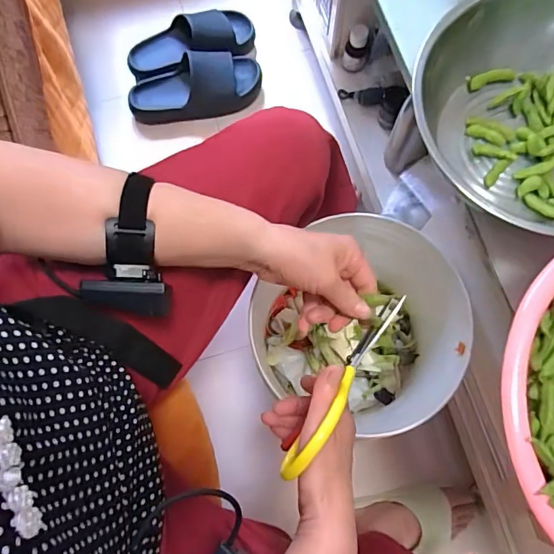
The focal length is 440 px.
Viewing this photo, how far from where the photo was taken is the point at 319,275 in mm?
365

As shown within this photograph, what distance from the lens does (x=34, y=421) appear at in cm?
25.0

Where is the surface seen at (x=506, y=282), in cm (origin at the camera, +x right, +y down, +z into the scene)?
(24.1, 0.7, 45.4)

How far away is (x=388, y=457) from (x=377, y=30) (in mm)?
768

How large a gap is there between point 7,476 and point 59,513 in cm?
5.1

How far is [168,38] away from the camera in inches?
37.35

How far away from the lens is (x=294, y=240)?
0.364 m

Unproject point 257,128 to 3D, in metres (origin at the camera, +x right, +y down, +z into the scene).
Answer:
(-0.018, -0.144, 0.431)

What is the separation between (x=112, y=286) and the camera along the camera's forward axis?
0.362 m

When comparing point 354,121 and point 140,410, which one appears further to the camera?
point 354,121

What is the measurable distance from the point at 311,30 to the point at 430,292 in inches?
25.91

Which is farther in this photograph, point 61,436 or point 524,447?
point 524,447

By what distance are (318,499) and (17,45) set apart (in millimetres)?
601

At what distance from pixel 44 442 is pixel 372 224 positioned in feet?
1.478

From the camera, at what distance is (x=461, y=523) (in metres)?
0.709

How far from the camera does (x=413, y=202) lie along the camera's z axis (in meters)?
0.715

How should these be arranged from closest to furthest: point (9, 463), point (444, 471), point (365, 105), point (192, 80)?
point (9, 463) < point (444, 471) < point (365, 105) < point (192, 80)

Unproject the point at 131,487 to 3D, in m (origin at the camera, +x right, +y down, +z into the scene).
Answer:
(-0.107, 0.156, 0.324)

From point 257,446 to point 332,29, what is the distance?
77.0cm

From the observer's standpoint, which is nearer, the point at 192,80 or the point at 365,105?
the point at 365,105

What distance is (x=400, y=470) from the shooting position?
77.4 centimetres

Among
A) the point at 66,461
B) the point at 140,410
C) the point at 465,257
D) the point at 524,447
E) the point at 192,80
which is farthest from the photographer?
the point at 192,80

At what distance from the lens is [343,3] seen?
0.770m
